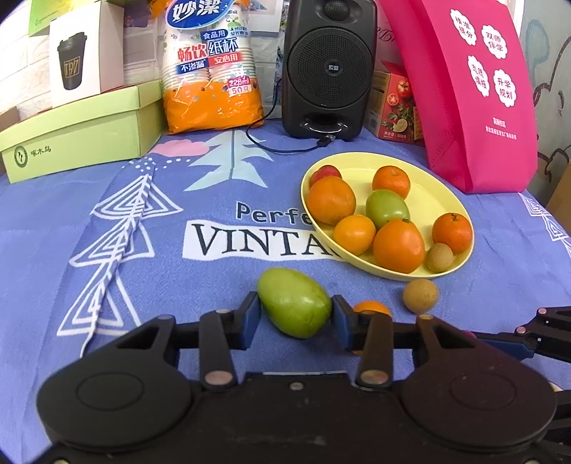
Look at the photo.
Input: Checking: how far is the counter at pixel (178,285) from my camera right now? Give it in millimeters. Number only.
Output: 168
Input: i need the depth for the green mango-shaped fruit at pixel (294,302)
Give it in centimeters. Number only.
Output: 13.6
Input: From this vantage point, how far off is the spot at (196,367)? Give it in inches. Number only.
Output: 4.9
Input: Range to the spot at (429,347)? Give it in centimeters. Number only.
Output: 7.1
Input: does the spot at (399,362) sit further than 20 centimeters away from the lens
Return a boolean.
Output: False
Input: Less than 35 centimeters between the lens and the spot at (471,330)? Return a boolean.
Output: True
